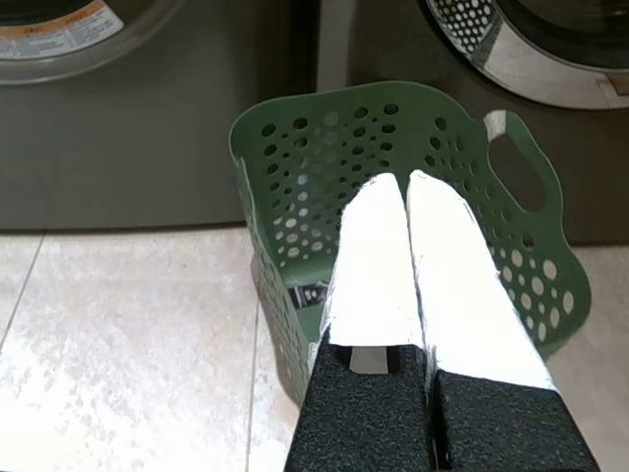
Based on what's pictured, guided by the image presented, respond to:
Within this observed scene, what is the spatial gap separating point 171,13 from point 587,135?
54.4 cm

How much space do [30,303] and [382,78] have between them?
22.66 inches

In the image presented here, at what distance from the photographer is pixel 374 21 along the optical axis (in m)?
0.653

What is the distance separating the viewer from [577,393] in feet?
2.621

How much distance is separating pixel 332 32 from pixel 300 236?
29.0 cm

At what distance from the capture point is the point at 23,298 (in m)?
0.855

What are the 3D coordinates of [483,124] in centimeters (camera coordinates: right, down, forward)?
(18.4, -12.1, 62.5)

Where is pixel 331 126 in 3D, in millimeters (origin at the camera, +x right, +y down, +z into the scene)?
(22, -135, 719)

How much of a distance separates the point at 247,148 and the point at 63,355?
382mm

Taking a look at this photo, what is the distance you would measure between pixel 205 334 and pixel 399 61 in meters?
0.445

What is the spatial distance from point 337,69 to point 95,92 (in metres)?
0.296

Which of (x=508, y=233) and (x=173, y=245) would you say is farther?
(x=173, y=245)

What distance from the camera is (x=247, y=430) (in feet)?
2.426

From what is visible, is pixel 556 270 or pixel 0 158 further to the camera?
pixel 0 158

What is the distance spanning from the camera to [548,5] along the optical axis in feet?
2.026

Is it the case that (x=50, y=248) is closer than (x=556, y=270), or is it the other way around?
(x=556, y=270)

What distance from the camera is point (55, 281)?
87.4 cm

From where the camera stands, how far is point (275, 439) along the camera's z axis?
2.405ft

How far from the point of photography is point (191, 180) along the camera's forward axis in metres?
0.854

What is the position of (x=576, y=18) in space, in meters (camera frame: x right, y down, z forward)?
(0.295, -0.245, 0.632)

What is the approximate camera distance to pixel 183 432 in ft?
2.420
